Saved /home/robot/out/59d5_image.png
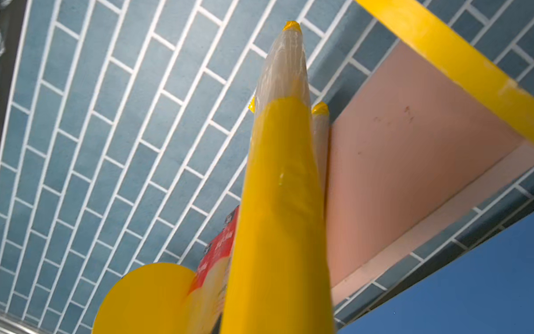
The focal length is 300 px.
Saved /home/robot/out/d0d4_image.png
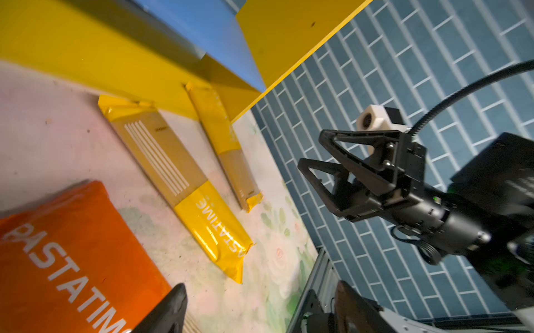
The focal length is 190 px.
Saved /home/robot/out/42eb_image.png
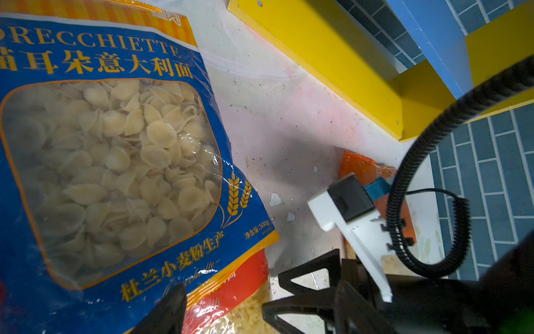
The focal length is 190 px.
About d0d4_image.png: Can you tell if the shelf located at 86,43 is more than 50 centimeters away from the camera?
No.
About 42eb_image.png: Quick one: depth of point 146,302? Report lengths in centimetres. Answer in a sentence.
The depth is 12.0 centimeters.
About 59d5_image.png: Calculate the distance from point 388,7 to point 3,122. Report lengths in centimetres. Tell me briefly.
Best guess: 61.3 centimeters.
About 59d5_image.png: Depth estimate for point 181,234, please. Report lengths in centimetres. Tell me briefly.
Roughly 57.5 centimeters.
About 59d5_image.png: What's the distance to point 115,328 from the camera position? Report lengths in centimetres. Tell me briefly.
Roughly 43.3 centimeters.
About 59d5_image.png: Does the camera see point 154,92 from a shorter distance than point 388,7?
No.
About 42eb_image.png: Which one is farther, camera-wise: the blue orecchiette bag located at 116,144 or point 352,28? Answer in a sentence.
My answer is point 352,28.
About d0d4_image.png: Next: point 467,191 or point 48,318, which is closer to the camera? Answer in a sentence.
Point 48,318 is nearer the lens.
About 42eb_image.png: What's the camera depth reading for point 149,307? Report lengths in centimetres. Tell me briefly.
Depth: 12.0 centimeters.
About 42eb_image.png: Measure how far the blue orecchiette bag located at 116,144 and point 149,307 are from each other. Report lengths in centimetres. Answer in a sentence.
It's about 10.7 centimeters.
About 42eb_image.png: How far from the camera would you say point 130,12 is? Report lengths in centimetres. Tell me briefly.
15.9 centimeters or so.
